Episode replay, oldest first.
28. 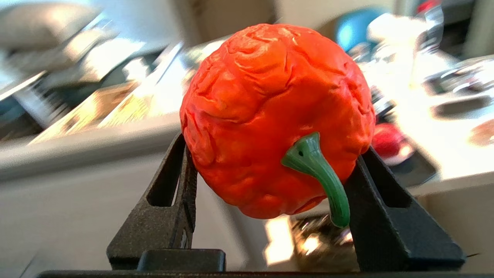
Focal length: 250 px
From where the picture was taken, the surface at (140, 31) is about 2.1 m away.
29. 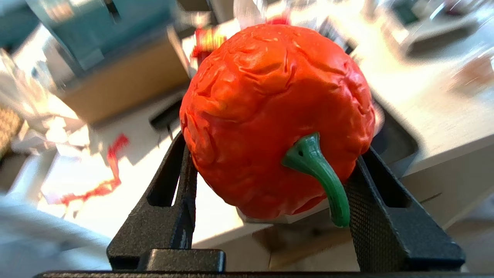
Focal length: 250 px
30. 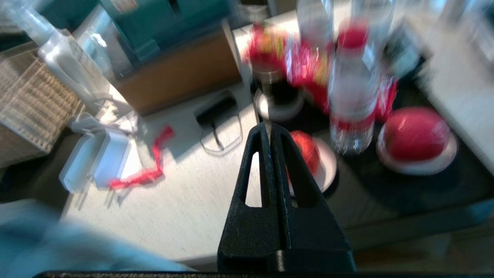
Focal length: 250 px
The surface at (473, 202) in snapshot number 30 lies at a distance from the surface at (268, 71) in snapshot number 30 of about 0.4 m.
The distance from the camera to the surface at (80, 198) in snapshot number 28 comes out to 0.3 m.
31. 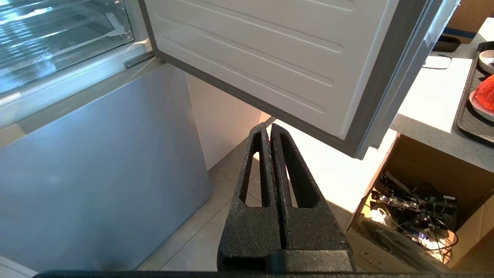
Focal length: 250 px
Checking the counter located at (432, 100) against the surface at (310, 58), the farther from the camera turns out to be the counter located at (432, 100).
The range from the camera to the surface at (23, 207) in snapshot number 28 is 0.4 m.
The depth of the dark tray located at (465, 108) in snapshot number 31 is 0.4 m.
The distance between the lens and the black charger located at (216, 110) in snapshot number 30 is 0.5 m.
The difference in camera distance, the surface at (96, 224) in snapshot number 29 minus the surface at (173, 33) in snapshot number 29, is -0.1 m.
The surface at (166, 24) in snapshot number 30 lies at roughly 0.5 m from the camera.
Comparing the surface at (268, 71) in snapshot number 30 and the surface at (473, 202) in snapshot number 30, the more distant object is the surface at (268, 71) in snapshot number 30.
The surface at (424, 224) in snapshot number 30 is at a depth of 0.3 m.
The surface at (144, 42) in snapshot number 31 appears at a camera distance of 0.6 m.
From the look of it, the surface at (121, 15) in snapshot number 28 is 2.1 m from the camera.
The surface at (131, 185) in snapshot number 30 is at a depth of 0.5 m.
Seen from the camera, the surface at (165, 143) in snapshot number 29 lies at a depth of 0.5 m.
